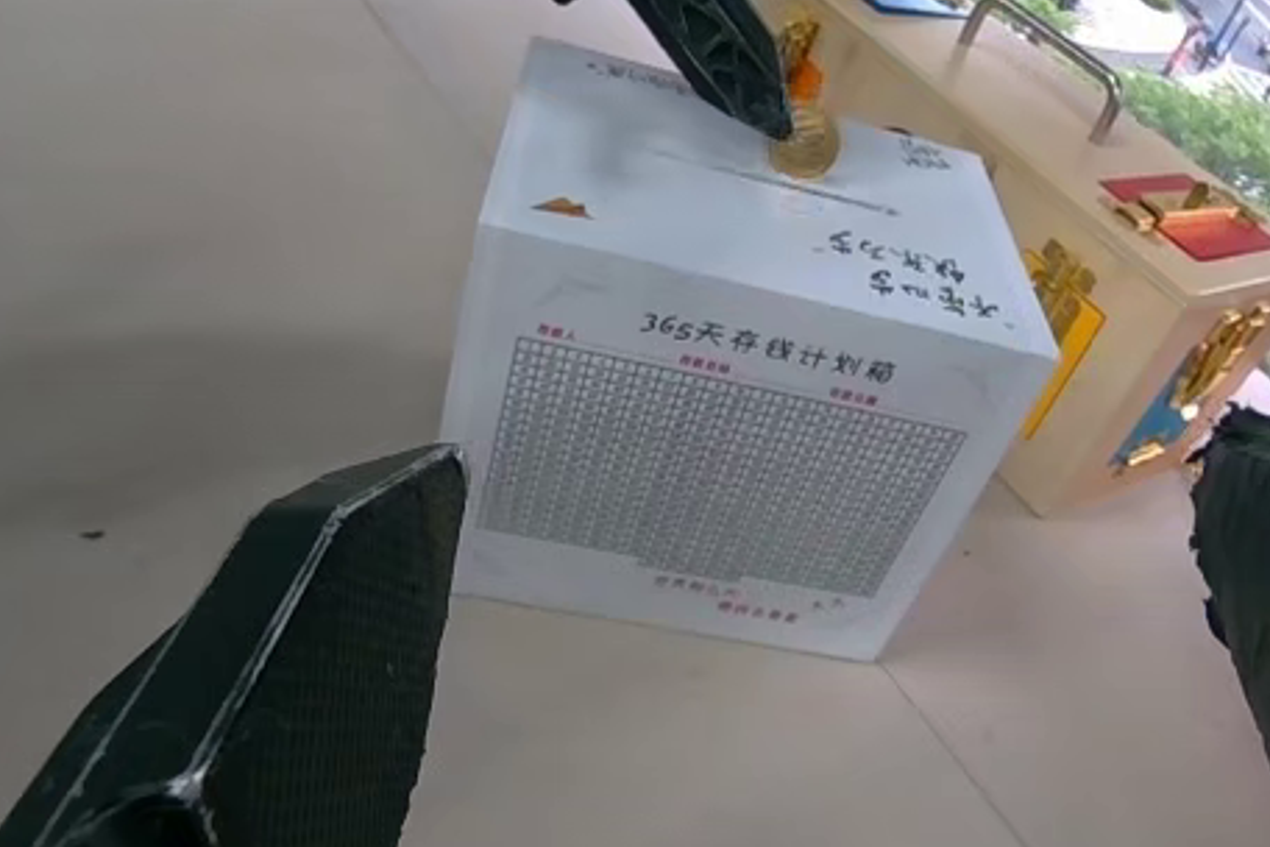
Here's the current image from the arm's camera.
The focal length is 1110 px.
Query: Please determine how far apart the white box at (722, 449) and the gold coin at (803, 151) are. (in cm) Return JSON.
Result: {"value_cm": 9.5}
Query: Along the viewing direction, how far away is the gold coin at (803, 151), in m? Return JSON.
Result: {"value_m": 0.334}
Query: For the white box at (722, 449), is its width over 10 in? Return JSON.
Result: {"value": false}
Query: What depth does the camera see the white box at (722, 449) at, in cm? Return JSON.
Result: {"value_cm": 31.2}
